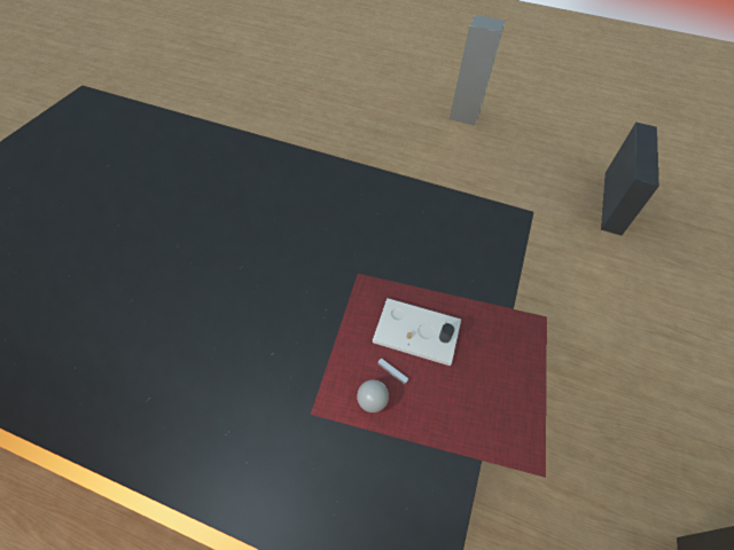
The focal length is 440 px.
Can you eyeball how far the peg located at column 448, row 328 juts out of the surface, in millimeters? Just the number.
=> 43
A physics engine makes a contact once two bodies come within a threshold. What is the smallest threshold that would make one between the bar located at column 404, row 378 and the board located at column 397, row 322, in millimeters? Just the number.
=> 38
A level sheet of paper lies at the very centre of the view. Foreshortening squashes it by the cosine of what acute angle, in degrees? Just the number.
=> 37
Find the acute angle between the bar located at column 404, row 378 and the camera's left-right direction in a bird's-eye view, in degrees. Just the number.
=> 39
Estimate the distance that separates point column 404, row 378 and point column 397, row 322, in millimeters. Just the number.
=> 142
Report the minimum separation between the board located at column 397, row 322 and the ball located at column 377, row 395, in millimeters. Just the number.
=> 107
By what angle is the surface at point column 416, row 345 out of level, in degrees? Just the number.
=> 1
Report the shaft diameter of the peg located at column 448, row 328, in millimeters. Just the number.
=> 30
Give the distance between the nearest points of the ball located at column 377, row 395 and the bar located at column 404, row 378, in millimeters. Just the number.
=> 48
